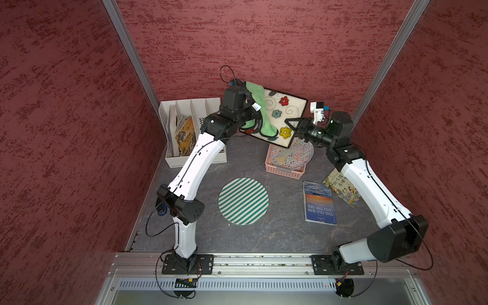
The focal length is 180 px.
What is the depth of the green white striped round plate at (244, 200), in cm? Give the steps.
Real size ≈ 25.3 cm
Edge pixels: (226, 183), (261, 218)
Size in pixels = √((261 - 226)² + (218 - 183)²) = 49 px
Distance = focal length × real size / size in pixels = 180 × 25.3 / 49 = 92.9 cm
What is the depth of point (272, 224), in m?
0.865
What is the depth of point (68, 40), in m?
0.566
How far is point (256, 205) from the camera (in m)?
0.915
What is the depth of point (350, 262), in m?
0.622
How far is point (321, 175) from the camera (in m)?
1.033
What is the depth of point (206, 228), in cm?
84.7
